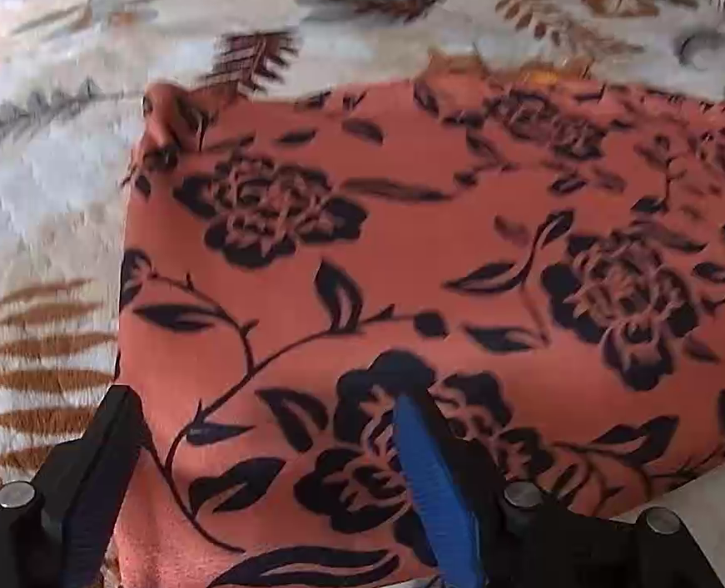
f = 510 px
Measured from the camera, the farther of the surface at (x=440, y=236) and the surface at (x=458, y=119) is the surface at (x=458, y=119).
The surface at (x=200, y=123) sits 23.8 cm from the camera.
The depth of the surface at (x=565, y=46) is 38.7 cm.
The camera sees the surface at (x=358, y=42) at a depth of 35.2 cm.
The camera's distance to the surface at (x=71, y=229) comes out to 22.0 cm.
